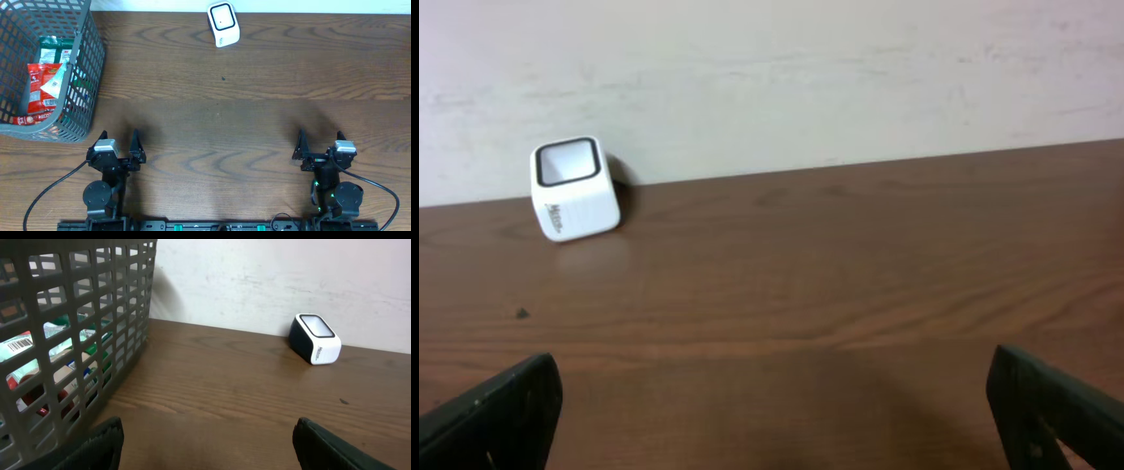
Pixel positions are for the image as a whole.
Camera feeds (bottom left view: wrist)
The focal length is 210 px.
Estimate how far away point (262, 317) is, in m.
0.596
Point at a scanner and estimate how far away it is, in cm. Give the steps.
Position in the image: (315, 339)
Opposite edges: (293, 321), (336, 359)
Apparent span = sqrt((336 - 293)**2 + (359 - 321)**2) = 57 px
Actual span ~ 13.6 cm
Depth = focal length * actual span / apparent span = 210 * 13.6 / 57 = 50.1 cm
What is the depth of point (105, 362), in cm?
27.8
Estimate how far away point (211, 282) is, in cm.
55.2
